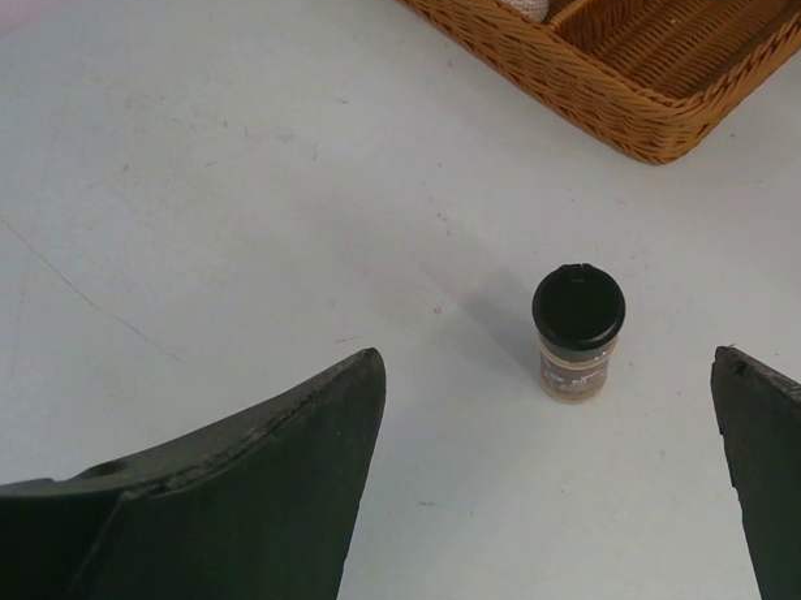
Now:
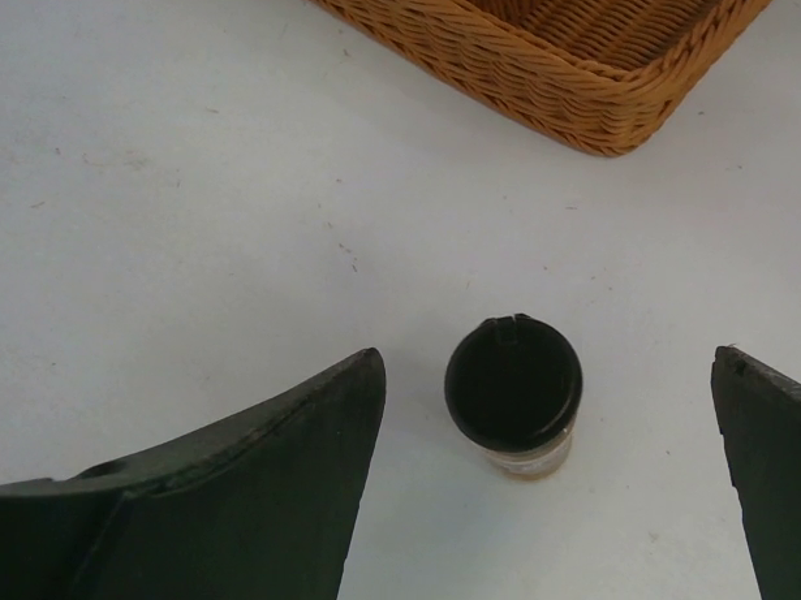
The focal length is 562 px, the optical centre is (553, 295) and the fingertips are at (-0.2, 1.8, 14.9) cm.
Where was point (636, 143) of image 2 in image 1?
[677, 155]
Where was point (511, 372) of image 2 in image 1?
[577, 299]
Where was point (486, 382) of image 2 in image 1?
[560, 303]
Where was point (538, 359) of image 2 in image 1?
[597, 293]
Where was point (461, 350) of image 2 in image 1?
[545, 281]
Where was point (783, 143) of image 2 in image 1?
[797, 166]
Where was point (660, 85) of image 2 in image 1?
[701, 112]
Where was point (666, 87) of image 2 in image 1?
[705, 114]
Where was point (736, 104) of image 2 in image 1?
[762, 131]
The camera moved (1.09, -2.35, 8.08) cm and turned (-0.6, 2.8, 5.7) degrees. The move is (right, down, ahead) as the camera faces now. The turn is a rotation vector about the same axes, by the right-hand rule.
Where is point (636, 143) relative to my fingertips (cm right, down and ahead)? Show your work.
Same point in image 1: (677, 155)
Lens distortion: small
With the camera's turn undone = (677, 155) rotated by (0.6, -2.8, -5.7) degrees = (634, 140)
Disparity in y = 140 − 143 = -3 px, too small to triangulate
Estimated depth ≈ 31.4 cm
Right of the camera = (x − centre x) × depth / focal length = (636 − 553) × 31.4 / 562 = 4.6 cm
Down from the camera = (y − centre y) × depth / focal length = (143 − 295) × 31.4 / 562 = -8.5 cm
Offset = (right, down, depth) − fingertips = (4.6, -8.5, 31.4) − (-0.2, 1.8, 14.9) = (4.8, -10.3, 16.5) cm
Between the fingers? no
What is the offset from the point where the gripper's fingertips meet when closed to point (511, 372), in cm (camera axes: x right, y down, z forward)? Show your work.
Same point in image 1: (577, 299)
Lens distortion: small
With the camera's turn undone = (577, 299) rotated by (0.6, -2.8, -5.7) degrees = (550, 292)
Disparity in y = 292 − 372 = -80 px
Pixels from centre = 292 − 295 = -3 px
Depth = (focal length × move down − pixels from centre × move ahead) / disparity = (562 × (-2.35) − (-3) × 8.08) / (-80) = (-1320.7 − (-24.24)) / (-80) = -1296.46 / (-80) = 16.2 cm
Right of the camera = (x − centre x) × depth / focal length = (511 − 553) × 16.2 / 562 = -1.2 cm
Down from the camera = (y − centre y) × depth / focal length = (372 − 295) × 16.2 / 562 = 2.2 cm
Offset = (right, down, depth) − fingertips = (-1.2, 2.2, 16.2) − (-0.2, 1.8, 14.9) = (-1.0, 0.4, 1.3) cm
Between the fingers? maybe
